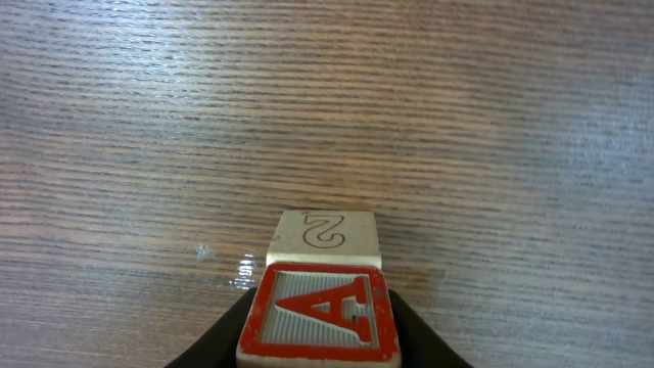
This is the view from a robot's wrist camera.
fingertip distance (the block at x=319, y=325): 1.0 in.
